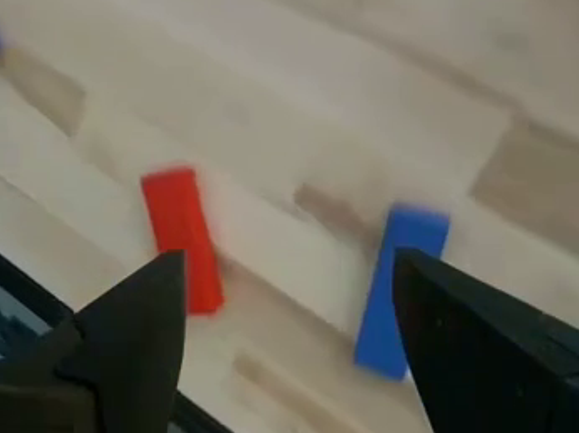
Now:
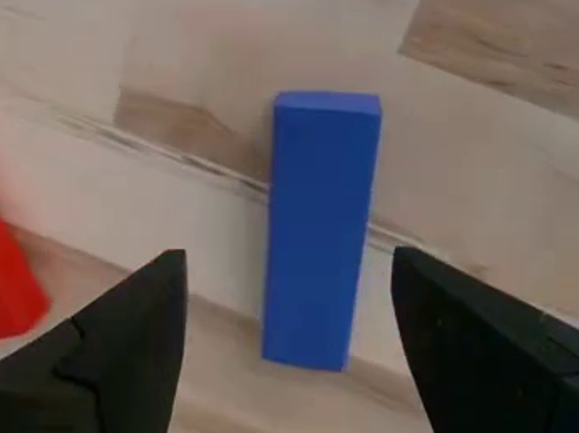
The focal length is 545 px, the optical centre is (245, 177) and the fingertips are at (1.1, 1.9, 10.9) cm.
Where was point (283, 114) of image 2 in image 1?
[394, 216]
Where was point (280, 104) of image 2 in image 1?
[392, 209]
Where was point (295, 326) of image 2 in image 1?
[377, 345]
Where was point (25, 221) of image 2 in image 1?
[226, 248]
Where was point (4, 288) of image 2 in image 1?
[204, 285]
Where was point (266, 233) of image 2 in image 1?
[370, 284]
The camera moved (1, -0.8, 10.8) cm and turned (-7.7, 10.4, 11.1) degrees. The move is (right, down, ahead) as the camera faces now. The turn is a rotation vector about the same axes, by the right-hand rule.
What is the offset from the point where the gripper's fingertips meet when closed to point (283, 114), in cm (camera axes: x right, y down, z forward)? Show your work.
Same point in image 1: (394, 216)
Lens distortion: small, but there's too little parallax to triangulate reliably
Depth ≈ 12.5 cm
Right of the camera = (x - centre x) * depth / focal length = (283 - 245) * 12.5 / 545 = 0.9 cm
Down from the camera = (y - centre y) * depth / focal length = (114 - 177) * 12.5 / 545 = -1.4 cm
From the fingertips = (right, down, depth) - fingertips = (0.9, -1.4, 12.5) - (1.1, 1.9, 10.9) = (-0.2, -3.3, 1.6) cm
Between the fingers? no
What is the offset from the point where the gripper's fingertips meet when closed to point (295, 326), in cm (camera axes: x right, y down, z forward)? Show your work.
Same point in image 1: (377, 345)
Lens distortion: small
Without the rotation = (377, 345) rotated by (7.7, -10.4, -11.1) degrees = (295, 247)
Parallax in y = 247 - 326 = -79 px
Pixels from centre = 247 - 177 = 70 px
Depth = (focal length * move down - pixels from centre * move ahead) / parallax = (545 * (-0.8) - 70 * 10.8) / (-79) = (-436 - 756) / (-79) = -1192 / (-79) = 15.1 cm
Right of the camera = (x - centre x) * depth / focal length = (295 - 245) * 15.1 / 545 = 1.4 cm
Down from the camera = (y - centre y) * depth / focal length = (326 - 177) * 15.1 / 545 = 4.1 cm
From the fingertips = (right, down, depth) - fingertips = (1.4, 4.1, 15.1) - (1.1, 1.9, 10.9) = (0.3, 2.2, 4.2) cm
Between the fingers? no
